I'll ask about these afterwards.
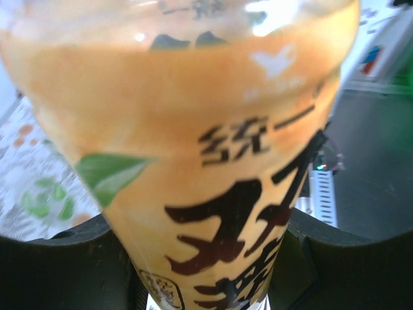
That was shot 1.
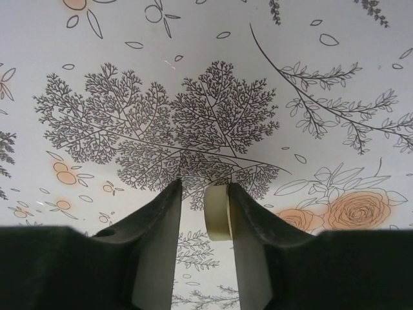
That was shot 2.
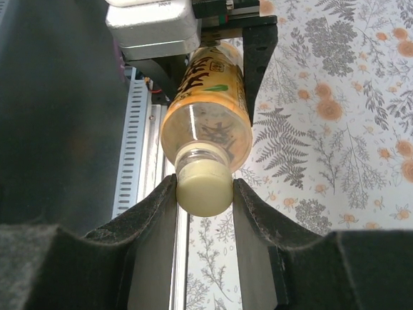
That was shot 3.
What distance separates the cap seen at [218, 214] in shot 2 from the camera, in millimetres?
135
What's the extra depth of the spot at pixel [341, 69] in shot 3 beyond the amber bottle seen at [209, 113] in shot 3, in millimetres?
381
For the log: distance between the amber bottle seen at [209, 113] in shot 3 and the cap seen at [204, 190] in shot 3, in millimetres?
52
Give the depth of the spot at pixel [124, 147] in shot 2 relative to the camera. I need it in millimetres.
137
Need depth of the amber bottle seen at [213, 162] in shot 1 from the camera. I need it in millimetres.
53
